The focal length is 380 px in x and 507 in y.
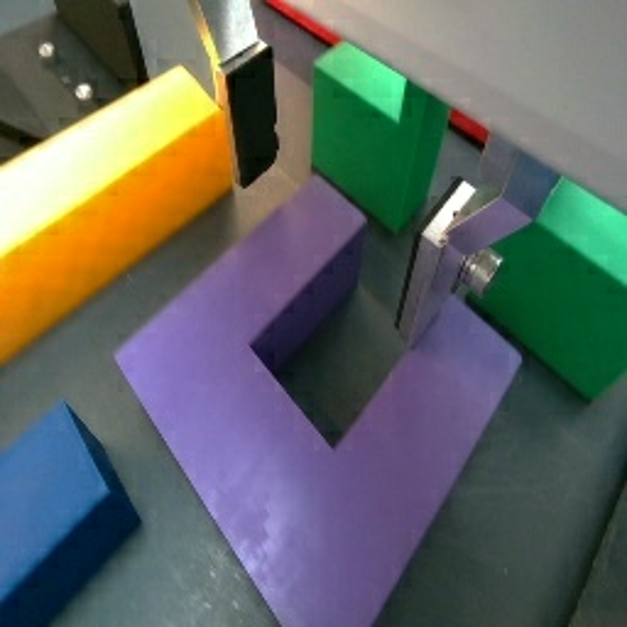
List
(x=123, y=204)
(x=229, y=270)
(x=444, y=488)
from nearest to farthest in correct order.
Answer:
(x=444, y=488)
(x=229, y=270)
(x=123, y=204)

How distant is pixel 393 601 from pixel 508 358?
7.2cm

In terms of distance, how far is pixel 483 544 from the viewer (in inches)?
5.22

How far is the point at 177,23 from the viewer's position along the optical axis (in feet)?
0.938

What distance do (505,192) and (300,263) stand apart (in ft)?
0.246

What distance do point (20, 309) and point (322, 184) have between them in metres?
0.131

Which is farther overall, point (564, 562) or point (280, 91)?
point (280, 91)

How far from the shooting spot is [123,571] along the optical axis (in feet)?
0.416

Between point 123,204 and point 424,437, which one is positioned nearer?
point 424,437

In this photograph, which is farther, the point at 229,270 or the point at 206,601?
the point at 229,270

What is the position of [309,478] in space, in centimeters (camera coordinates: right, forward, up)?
(0.1, 11.2, -3.7)

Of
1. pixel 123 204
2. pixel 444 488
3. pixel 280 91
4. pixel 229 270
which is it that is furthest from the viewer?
pixel 280 91

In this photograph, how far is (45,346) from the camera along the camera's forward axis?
0.163m

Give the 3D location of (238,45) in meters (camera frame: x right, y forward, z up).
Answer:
(-0.027, 0.152, 0.081)

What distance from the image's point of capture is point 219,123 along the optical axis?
182 millimetres

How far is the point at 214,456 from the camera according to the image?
115 mm

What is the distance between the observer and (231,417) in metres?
0.120

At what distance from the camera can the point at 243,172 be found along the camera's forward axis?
0.585 ft

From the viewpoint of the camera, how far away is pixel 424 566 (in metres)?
0.129

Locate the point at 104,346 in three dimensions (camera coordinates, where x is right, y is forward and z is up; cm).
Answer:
(-8.8, 16.4, -1.1)

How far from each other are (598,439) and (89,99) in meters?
0.289
